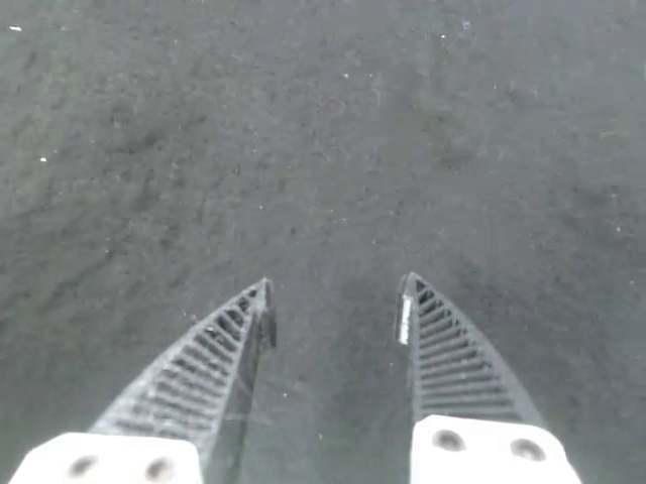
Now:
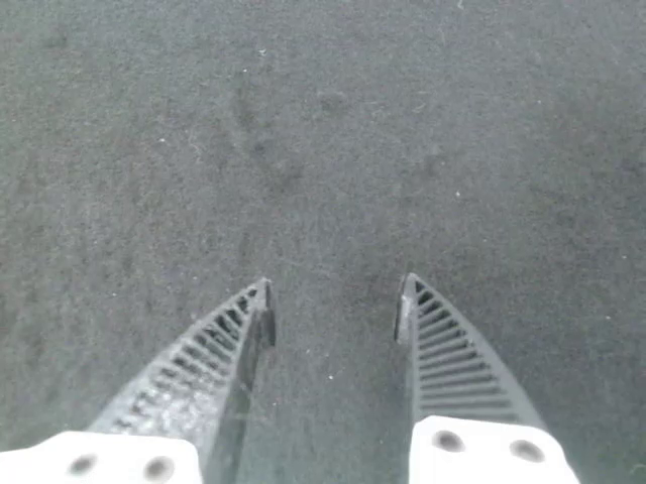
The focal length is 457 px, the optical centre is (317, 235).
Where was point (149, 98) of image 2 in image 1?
[342, 29]
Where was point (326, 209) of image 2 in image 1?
[489, 201]
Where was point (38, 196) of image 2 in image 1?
[208, 85]
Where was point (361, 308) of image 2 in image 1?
[499, 307]
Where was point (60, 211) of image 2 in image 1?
[226, 108]
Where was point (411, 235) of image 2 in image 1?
[565, 256]
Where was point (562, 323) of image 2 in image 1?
out of view
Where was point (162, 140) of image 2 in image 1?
[344, 75]
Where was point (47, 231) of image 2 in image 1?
[210, 123]
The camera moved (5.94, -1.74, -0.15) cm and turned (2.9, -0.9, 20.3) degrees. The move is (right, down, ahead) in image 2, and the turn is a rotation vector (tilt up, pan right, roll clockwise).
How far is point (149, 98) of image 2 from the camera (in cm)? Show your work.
Match in image 1: (342, 29)
Lens distortion: small
With the camera's turn undone = (342, 29) rotated by (-2.9, 0.9, -20.3) degrees = (281, 59)
Disparity in x = 281 − 149 = 132 px
Pixels from centre = 281 − 317 = -36 px
Depth = (focal length × move right − pixels from centre × move ahead) / disparity = (457 × 5.94 − (-36) × (-0.15)) / 132 = (2714.58 − 5.4) / 132 = 2709.18 / 132 = 20.5 cm
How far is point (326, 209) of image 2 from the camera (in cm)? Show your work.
Match in image 1: (489, 201)
Lens distortion: small
With the camera's turn undone = (489, 201) rotated by (-2.9, 0.9, -20.3) degrees = (478, 165)
Disparity in x = 478 − 326 = 152 px
Pixels from centre = 478 − 317 = 161 px
Depth = (focal length × move right − pixels from centre × move ahead) / disparity = (457 × 5.94 − 161 × (-0.15)) / 152 = (2714.58 − (-24.15)) / 152 = 2738.73 / 152 = 18.0 cm
